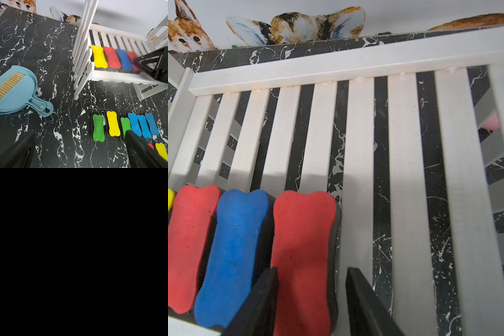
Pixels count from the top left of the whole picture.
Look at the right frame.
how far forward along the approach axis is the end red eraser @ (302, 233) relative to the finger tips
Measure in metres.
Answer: Around 0.014 m.
